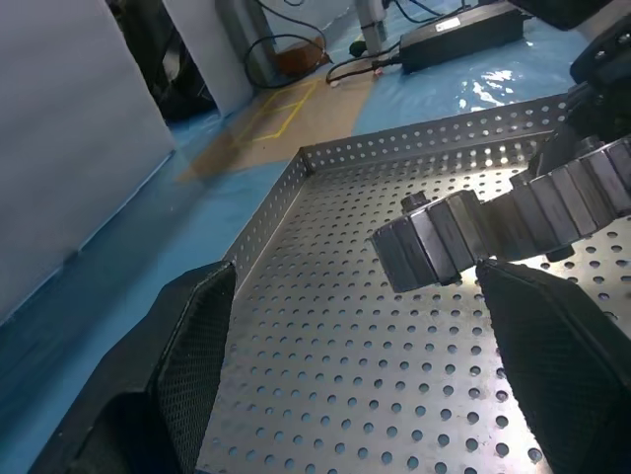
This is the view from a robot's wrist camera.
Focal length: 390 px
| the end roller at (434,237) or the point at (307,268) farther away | point at (307,268) |
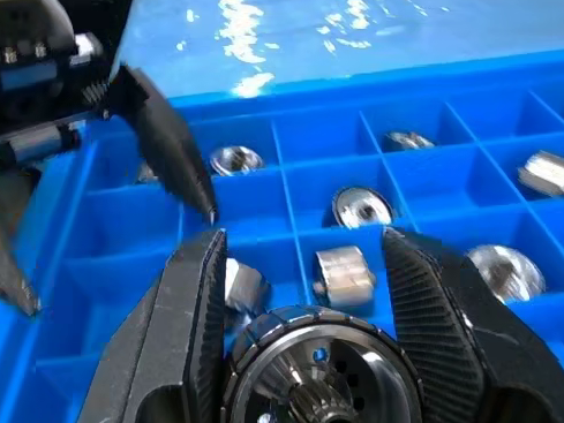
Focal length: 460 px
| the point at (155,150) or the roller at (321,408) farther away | point at (155,150) |
